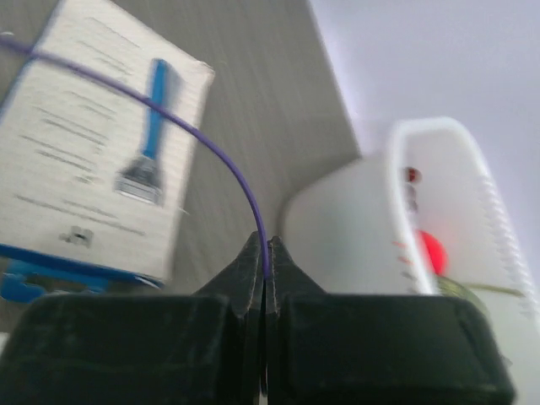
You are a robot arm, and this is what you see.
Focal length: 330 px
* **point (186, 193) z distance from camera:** 10.9 inches
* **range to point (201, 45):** 13.2 inches
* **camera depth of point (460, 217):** 16.8 inches
